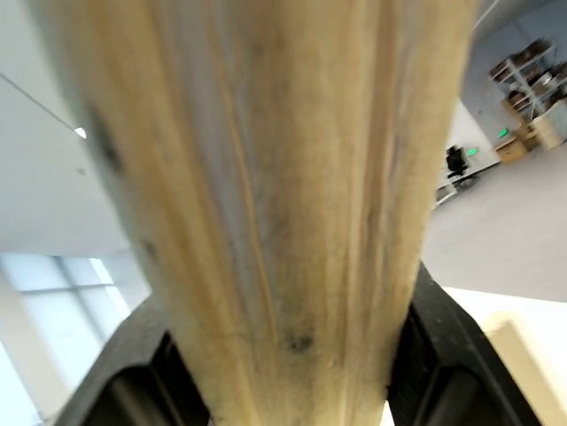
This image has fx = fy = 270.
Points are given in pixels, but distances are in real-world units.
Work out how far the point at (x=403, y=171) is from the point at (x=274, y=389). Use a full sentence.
The distance of the point at (x=403, y=171) from the point at (x=274, y=389) is about 0.058 m.
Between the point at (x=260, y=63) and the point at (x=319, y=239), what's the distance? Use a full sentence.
The actual distance between the point at (x=260, y=63) and the point at (x=319, y=239) is close to 0.035 m.
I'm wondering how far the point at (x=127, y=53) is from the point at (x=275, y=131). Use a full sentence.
A string stretched from the point at (x=275, y=131) to the point at (x=127, y=53) would measure 0.026 m.
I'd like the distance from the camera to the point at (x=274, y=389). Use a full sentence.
From the look of it, the point at (x=274, y=389) is 0.065 m from the camera.
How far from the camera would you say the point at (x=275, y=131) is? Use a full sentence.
Seen from the camera, the point at (x=275, y=131) lies at a depth of 0.050 m.
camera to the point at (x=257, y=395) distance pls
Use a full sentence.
Along the camera's viewing axis, the point at (x=257, y=395) is 0.066 m out.
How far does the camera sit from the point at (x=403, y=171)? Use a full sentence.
The photo places the point at (x=403, y=171) at a depth of 0.056 m.
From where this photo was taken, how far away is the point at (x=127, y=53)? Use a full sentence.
Measured from the camera, the point at (x=127, y=53) is 0.043 m away.
